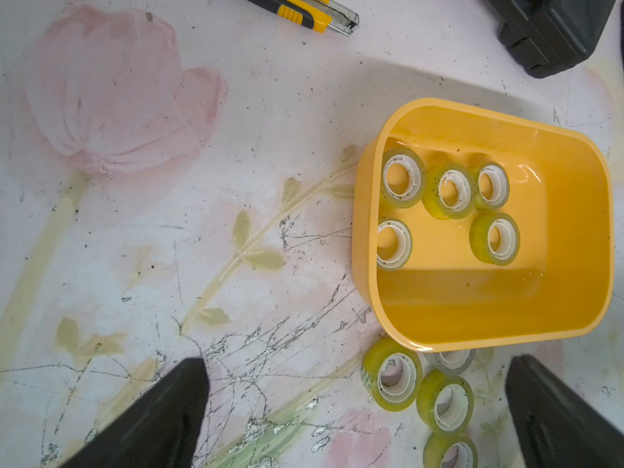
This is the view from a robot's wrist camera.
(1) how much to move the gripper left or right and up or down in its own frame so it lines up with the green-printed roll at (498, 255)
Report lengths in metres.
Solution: right: 0.131; down: 0.095
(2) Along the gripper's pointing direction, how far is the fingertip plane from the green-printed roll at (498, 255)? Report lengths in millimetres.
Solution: 181
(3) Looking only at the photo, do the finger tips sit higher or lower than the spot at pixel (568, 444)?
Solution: Higher.
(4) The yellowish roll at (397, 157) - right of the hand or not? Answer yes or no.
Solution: Yes.
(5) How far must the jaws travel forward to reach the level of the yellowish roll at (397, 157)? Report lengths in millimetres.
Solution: 189
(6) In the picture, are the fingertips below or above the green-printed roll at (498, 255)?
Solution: Below.
